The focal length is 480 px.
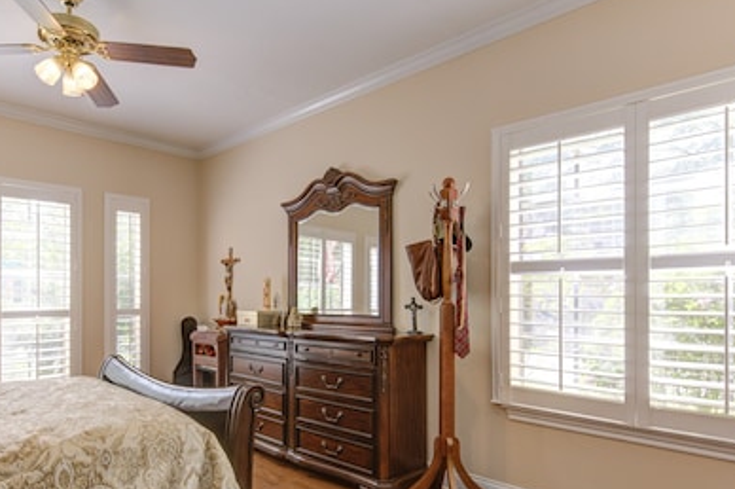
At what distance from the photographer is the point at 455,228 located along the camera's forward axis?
295 centimetres

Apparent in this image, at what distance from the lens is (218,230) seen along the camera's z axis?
491 centimetres

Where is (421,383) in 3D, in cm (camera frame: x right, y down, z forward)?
(33, 93, 322)

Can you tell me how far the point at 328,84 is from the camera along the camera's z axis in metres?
3.77

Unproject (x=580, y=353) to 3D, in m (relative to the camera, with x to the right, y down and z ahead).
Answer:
(1.07, 0.59, 2.73)

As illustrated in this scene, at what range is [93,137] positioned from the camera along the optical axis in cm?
426

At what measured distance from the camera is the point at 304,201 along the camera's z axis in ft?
13.3

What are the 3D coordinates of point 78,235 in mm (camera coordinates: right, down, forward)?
(-2649, -85, 4037)

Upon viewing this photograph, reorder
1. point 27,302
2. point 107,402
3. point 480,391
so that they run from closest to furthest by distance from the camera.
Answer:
point 107,402 → point 480,391 → point 27,302

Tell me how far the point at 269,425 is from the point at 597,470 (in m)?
2.09

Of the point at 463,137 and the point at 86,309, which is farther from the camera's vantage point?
the point at 86,309

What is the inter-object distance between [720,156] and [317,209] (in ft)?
8.00

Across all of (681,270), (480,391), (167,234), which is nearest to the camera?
(681,270)

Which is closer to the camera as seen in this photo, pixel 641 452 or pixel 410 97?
pixel 641 452

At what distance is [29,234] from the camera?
12.1ft

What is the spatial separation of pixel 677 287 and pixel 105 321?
166 inches

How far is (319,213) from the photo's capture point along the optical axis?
13.0 feet

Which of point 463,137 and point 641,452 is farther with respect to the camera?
point 463,137

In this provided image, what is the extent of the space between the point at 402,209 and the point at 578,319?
51.5 inches

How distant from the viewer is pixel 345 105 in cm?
390

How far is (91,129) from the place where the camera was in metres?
4.22

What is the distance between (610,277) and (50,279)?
4.11 meters

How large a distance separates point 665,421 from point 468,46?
7.62ft
